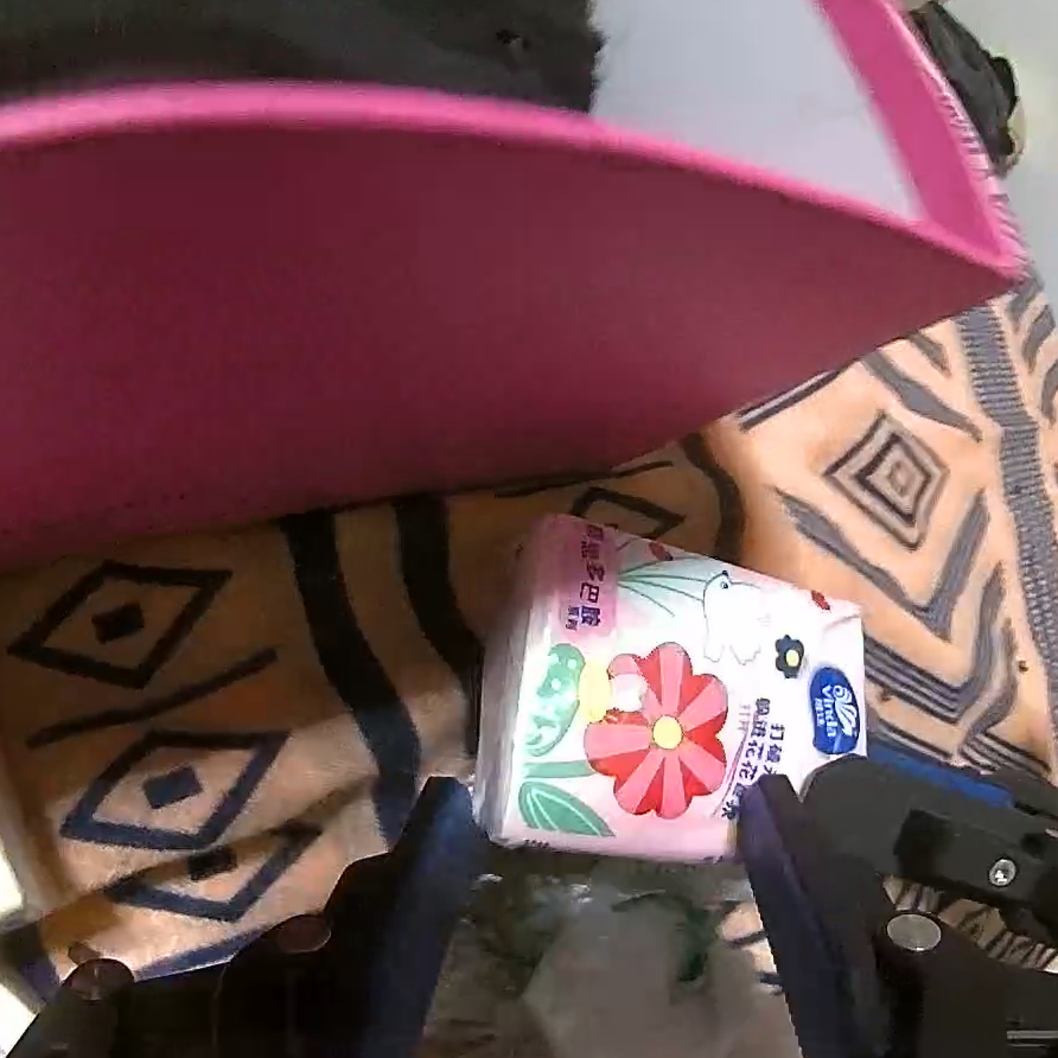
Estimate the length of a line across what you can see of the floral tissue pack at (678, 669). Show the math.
True size ~ 5.3 cm
Opposite edges: (660, 858), (690, 554)
Size in pixels = sqrt((690 - 660)**2 + (858 - 554)**2) = 305 px
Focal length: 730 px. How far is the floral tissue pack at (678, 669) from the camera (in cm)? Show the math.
Depth = focal length * true size / size in pixels = 730 * 5.3 / 305 = 12.7 cm
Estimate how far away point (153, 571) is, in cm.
10.7
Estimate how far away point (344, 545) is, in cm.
12.5
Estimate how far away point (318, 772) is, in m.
0.111
